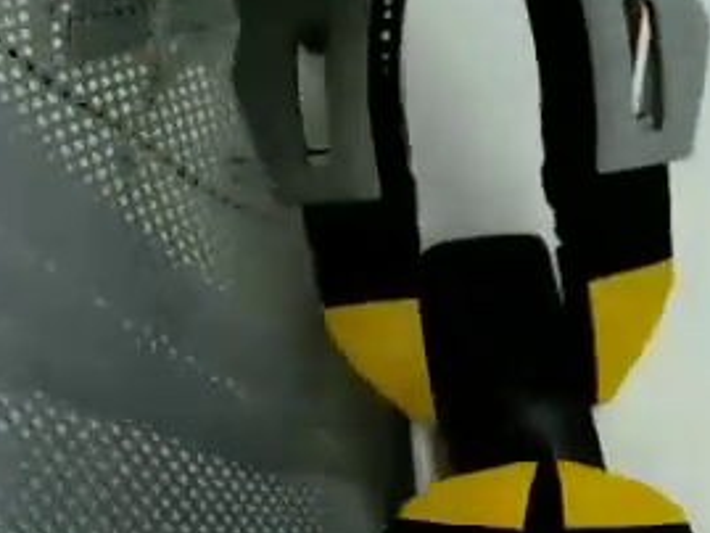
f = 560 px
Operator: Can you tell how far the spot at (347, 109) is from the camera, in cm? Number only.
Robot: 10.2
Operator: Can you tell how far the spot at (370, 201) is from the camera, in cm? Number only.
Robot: 11.4
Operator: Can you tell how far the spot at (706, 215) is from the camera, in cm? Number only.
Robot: 15.6
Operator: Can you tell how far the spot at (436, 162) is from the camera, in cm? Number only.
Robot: 18.5
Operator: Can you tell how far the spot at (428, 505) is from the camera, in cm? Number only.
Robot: 9.2
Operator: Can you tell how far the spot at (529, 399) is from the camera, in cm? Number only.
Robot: 12.7
